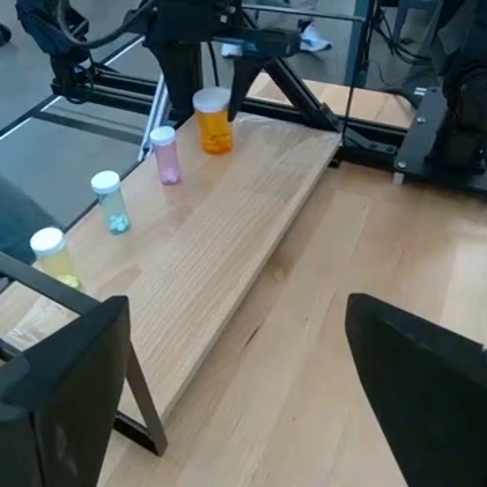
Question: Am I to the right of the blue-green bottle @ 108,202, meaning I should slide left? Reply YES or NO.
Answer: YES

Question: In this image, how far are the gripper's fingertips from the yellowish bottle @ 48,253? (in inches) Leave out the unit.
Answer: 11.2

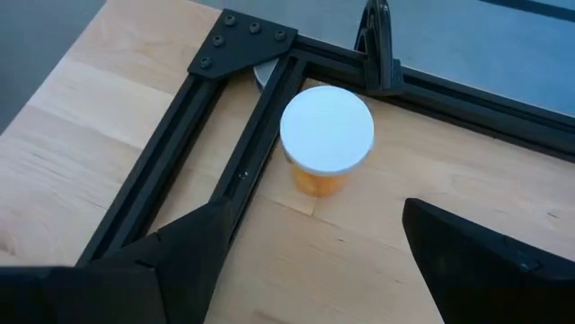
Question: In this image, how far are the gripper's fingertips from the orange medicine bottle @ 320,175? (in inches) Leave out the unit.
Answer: 1.3

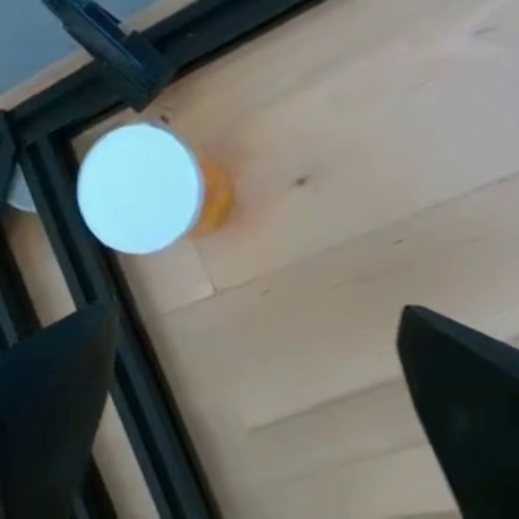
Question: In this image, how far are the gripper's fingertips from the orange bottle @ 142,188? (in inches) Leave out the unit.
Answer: 3.4

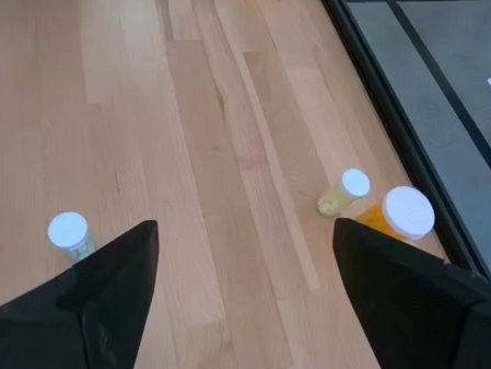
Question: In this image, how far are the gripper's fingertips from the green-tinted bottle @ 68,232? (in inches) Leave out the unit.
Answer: 7.4

